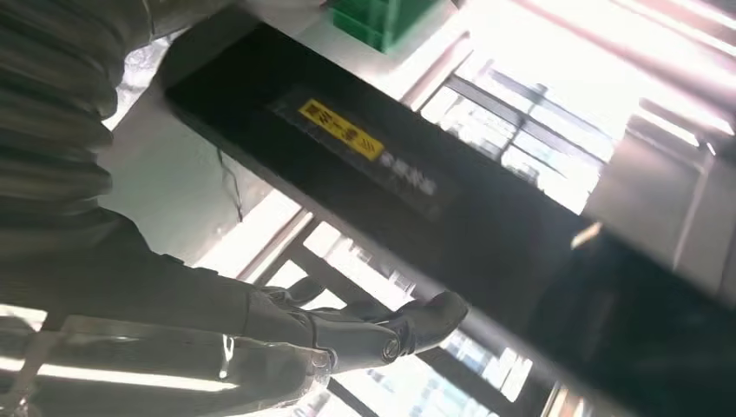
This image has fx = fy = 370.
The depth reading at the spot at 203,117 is 13.5 inches.
